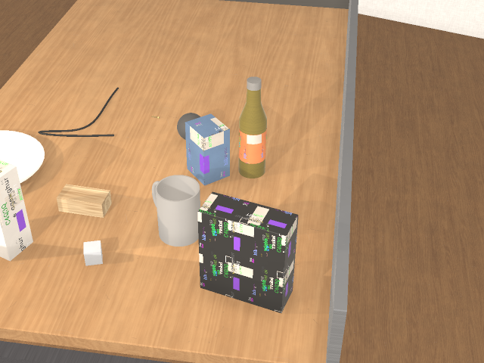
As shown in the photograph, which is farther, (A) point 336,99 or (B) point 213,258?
(A) point 336,99

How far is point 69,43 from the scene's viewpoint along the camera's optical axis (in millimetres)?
2087

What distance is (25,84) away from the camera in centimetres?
188.5

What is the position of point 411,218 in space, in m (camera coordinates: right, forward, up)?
(0.684, 2.825, -0.148)

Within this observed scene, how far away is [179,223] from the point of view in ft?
4.388

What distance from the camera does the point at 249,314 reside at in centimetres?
123.4

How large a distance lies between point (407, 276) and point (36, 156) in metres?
1.503

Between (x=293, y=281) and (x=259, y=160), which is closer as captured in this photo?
(x=293, y=281)

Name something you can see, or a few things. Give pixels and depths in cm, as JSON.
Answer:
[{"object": "box", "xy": [208, 149], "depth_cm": 148.1}]

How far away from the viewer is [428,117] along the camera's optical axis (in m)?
3.448

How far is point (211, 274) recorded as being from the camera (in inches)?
49.23

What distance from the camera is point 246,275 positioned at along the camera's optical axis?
3.988 ft

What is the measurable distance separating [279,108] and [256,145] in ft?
1.055

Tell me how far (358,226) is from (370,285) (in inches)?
12.86

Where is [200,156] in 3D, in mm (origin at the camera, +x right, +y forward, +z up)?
(-88, 1498, 53)

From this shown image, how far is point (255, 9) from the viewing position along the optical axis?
230.4 cm

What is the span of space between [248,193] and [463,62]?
2.799m

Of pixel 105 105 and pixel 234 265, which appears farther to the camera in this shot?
pixel 105 105
